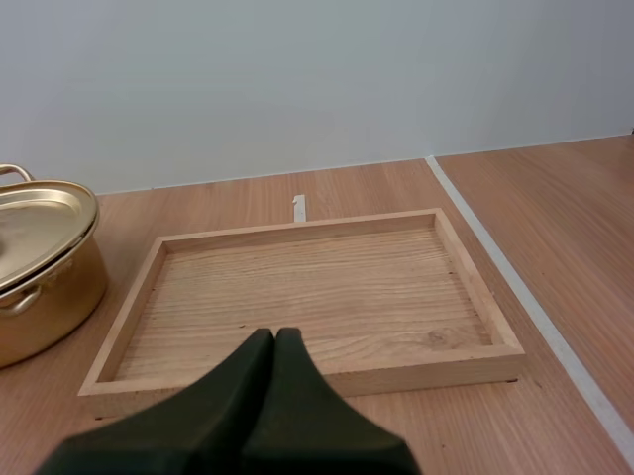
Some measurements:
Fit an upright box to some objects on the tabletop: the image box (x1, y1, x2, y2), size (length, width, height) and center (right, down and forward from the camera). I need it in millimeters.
wooden tray: [79, 209, 525, 417], [257, 161, 24], [-13, 45, 288] mm

